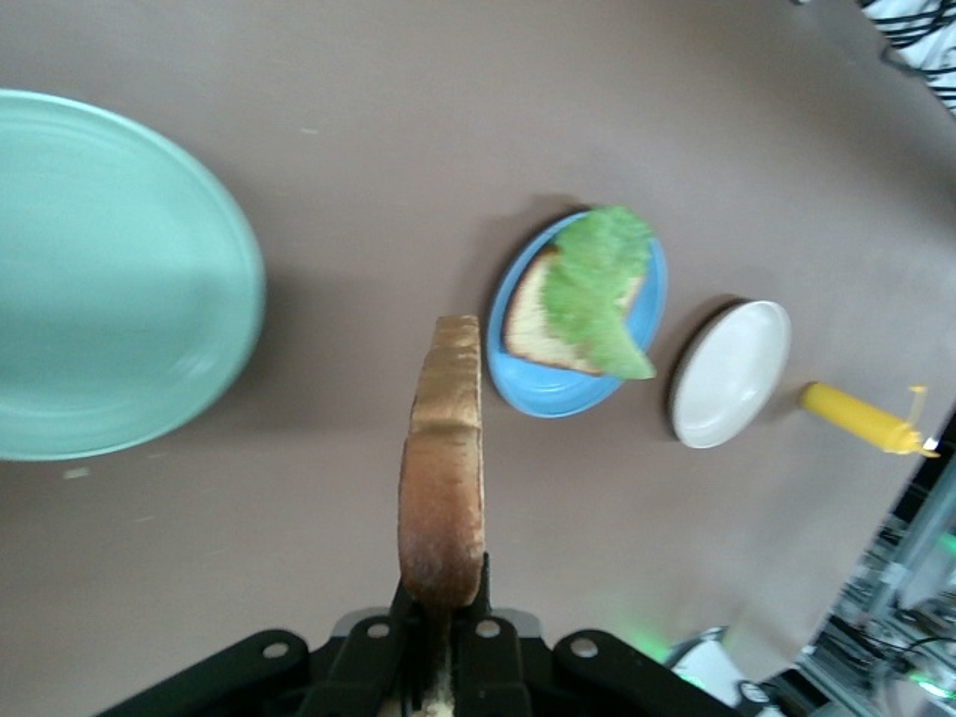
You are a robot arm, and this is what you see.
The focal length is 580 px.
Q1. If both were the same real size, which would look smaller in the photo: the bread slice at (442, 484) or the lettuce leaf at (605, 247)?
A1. the lettuce leaf

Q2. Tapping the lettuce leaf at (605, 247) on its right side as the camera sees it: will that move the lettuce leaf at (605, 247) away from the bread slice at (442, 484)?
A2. no

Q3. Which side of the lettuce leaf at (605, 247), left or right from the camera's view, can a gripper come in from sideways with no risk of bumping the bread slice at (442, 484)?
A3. right

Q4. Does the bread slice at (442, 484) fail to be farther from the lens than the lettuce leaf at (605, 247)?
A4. yes

